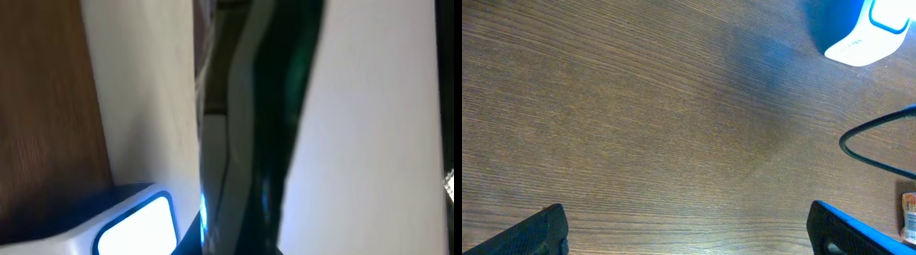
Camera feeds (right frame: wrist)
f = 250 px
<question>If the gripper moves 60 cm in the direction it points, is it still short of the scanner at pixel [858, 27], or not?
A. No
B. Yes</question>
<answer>A.</answer>
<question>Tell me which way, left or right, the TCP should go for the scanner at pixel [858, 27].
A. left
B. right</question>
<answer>B.</answer>
